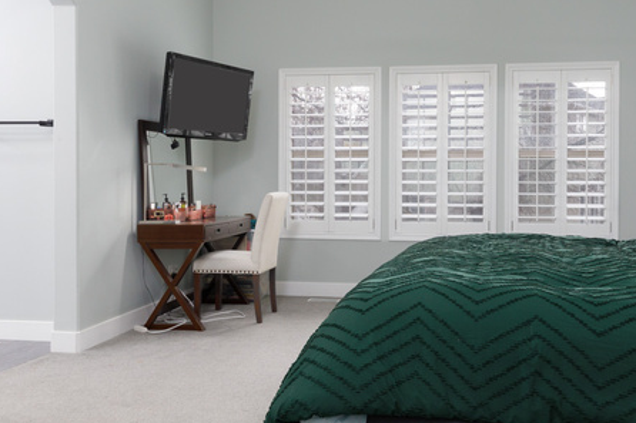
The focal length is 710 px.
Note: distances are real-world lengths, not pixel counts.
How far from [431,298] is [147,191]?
10.8 ft

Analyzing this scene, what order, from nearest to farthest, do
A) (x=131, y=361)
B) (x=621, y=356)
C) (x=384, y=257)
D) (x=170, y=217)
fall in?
1. (x=621, y=356)
2. (x=131, y=361)
3. (x=170, y=217)
4. (x=384, y=257)

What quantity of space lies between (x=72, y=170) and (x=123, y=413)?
1.62m

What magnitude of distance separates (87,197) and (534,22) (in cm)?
342

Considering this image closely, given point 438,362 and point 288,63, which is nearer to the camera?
point 438,362

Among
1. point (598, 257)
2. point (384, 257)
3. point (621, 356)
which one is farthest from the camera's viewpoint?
point (384, 257)

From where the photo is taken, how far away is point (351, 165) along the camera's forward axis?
18.8ft

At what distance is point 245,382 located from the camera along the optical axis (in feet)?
11.4

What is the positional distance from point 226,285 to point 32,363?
1.99 m

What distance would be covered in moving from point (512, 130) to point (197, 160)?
2.47 metres

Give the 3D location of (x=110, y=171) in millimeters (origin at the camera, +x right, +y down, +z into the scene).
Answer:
(-1248, -253, 4512)

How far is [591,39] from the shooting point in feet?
16.9

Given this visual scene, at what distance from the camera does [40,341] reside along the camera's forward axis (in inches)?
177

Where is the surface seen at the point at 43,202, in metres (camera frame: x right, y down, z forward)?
(-1.62, -0.06, 4.46)

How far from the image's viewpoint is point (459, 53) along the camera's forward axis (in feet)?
17.8

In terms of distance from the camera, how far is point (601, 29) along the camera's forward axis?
514cm

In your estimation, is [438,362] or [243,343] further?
[243,343]

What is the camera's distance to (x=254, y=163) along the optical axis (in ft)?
19.4

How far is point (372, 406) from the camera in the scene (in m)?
1.91

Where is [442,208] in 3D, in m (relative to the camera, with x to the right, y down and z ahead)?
(0.99, -0.03, 5.53)

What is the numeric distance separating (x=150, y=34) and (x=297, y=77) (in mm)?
1297

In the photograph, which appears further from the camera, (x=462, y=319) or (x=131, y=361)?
(x=131, y=361)

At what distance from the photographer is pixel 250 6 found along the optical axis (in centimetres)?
584
